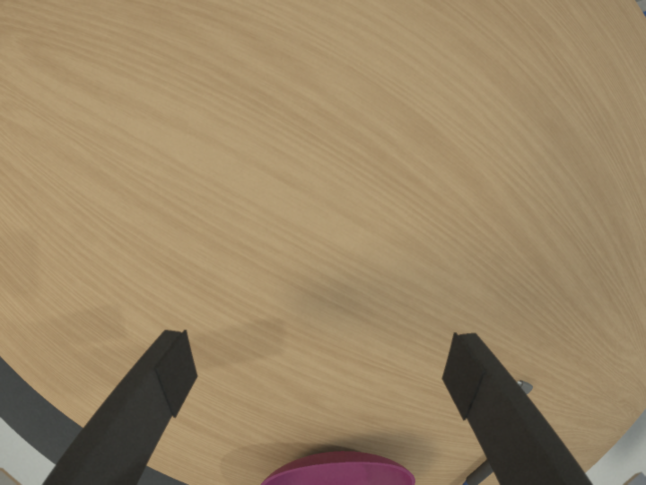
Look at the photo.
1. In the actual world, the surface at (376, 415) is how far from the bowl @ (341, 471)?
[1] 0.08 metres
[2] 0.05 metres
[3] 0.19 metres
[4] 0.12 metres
1
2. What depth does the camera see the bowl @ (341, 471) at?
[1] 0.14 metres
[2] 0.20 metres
2
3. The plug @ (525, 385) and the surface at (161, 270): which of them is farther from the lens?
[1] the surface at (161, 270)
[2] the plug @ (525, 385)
2
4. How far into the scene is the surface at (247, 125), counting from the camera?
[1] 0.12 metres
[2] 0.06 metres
1
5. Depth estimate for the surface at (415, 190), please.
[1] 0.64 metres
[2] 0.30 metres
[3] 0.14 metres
3
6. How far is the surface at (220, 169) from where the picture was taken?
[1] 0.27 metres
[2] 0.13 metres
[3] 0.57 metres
2
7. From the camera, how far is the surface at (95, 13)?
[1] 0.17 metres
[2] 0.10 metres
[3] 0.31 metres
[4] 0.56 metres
2
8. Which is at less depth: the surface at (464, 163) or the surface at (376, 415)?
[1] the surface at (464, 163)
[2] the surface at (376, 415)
1
